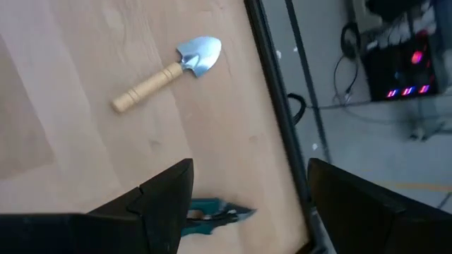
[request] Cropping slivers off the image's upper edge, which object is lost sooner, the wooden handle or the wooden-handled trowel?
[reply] the wooden-handled trowel
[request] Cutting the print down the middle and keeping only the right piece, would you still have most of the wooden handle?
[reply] no
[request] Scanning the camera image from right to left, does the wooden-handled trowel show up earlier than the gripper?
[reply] no
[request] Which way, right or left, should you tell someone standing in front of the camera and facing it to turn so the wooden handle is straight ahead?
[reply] right
